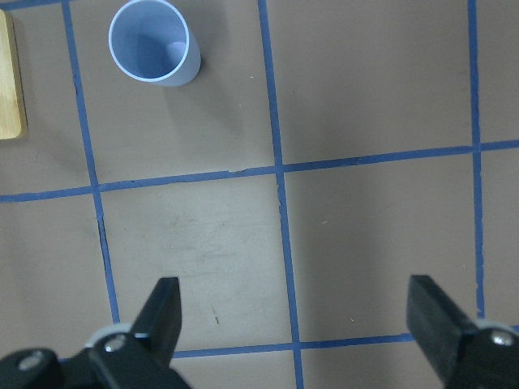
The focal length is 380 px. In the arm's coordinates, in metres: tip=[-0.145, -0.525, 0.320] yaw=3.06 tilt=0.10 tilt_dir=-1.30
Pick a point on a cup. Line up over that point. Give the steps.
Cup: pixel (152, 42)
Spot straight below the gripper: (290, 195)
Gap right in the image ≈ -0.158 m
Gap up in the image ≈ 0.182 m
Image right, in the arm's axes = (cos(yaw), sin(yaw)) = (cos(3.06), sin(3.06)) = (-0.997, 0.082)
Image up, in the arm's axes = (-sin(yaw), cos(yaw)) = (-0.082, -0.997)
Move = gap right × image right + gap up × image up = -0.158 × (-0.997, 0.082) + 0.182 × (-0.082, -0.997) = (0.143, -0.194) m
Goal = tip + move = (-0.145, -0.525) + (0.143, -0.194) = (-0.002, -0.719) m
Distance to move = √(0.143² + (-0.194)²) = 0.241 m
Lined up to begin with (within 0.02 m)? 0.241 ≥ 0.02, so no
